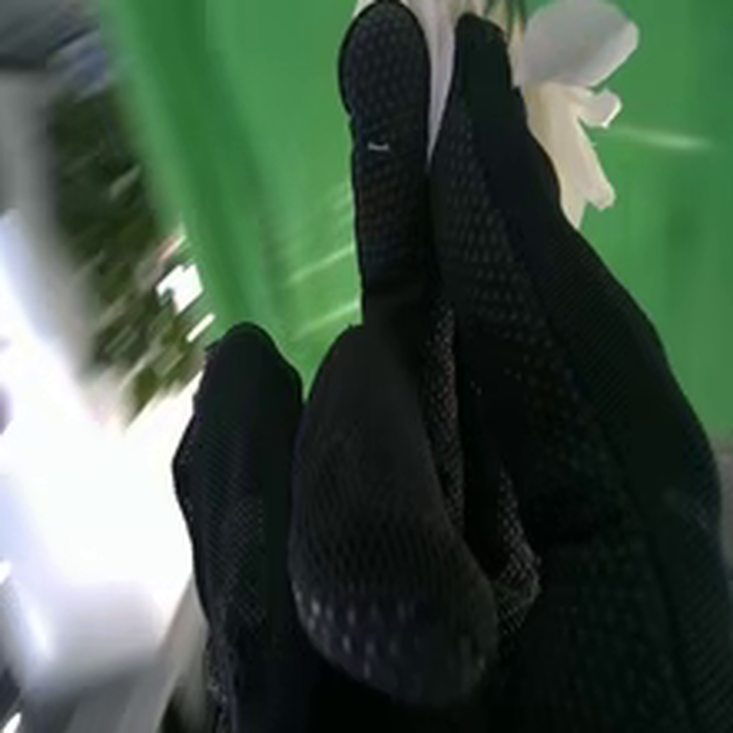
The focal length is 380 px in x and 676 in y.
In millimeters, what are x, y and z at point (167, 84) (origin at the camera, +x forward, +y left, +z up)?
(1087, 581, 463)

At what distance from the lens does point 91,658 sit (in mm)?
2703

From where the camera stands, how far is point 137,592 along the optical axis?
2616 millimetres

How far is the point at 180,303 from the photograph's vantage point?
268.8cm

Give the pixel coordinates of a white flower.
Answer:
(572, 51)

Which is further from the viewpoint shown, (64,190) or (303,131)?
(64,190)

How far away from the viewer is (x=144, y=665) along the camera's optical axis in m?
2.740

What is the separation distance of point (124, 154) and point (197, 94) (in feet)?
5.263

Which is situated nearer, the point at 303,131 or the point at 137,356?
the point at 303,131

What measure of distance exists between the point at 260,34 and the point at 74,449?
7.231ft

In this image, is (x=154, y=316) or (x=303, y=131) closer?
(x=303, y=131)

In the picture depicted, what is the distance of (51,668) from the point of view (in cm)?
270.0

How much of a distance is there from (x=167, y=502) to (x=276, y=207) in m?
2.243

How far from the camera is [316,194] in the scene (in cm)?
117.9

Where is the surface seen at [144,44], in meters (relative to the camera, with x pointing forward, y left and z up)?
(1.046, 0.625, 0.509)

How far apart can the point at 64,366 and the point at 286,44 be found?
6.802ft

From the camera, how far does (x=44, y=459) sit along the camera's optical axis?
2.386m

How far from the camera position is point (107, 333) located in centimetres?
251.7
